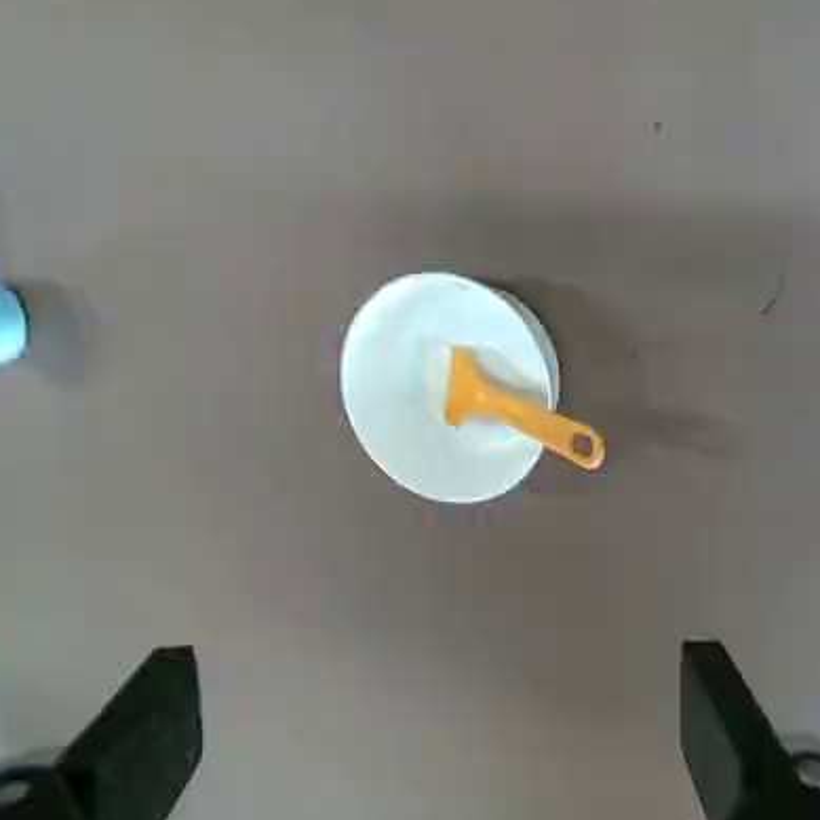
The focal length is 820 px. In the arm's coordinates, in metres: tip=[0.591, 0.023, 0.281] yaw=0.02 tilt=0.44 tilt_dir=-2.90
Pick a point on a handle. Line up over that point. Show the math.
Handle: at (565, 437)
Where the gripper would land: (708, 364)
Error right in the picture ≈ -0.053 m
Error up in the picture ≈ -0.026 m
Picture right, in the arm's axes = (cos(yaw), sin(yaw)) = (cos(0.02), sin(0.02)) = (1.000, 0.020)
Picture up, in the arm's axes = (-sin(yaw), cos(yaw)) = (-0.020, 1.000)
Move = error right × picture right + error up × picture up = -0.053 × (1.000, 0.020) + (-0.026) × (-0.020, 1.000) = (-0.052, -0.027) m
Goal = tip + move = (0.591, 0.023) + (-0.052, -0.027) = (0.539, -0.004) m
Length of the move = √((-0.052)² + (-0.027)²) = 0.059 m
Lined up already (within 0.02 m)? 0.059 ≥ 0.02, so no
